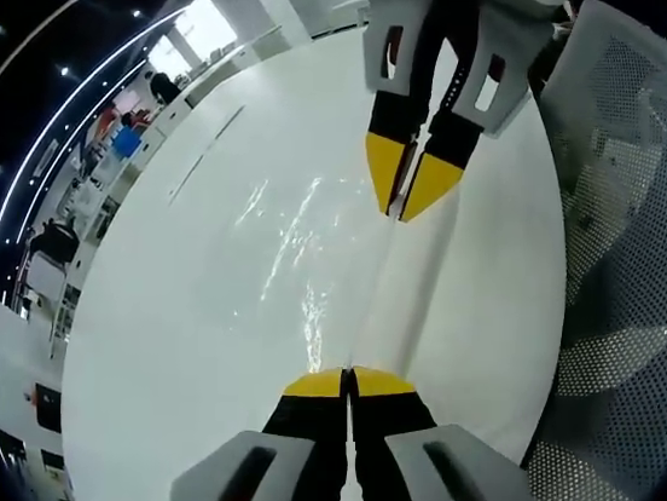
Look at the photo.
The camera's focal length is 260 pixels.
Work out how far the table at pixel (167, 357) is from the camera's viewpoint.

Around 9.4 inches.

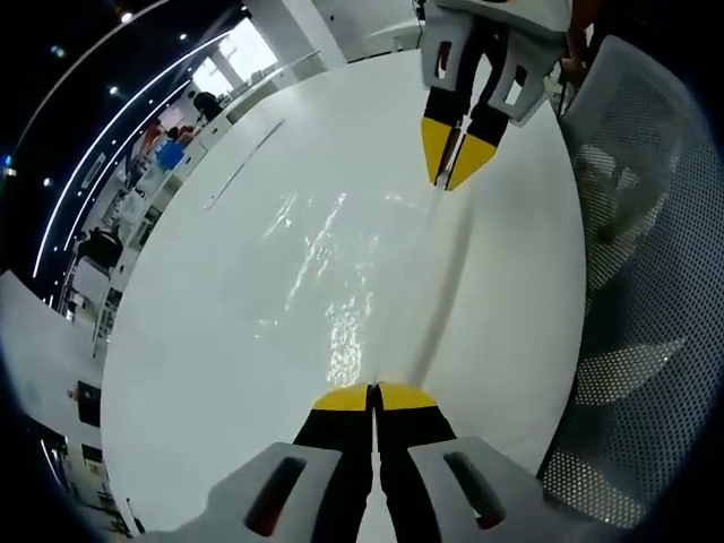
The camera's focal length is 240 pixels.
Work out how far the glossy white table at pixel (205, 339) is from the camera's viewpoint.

Around 9.6 inches.

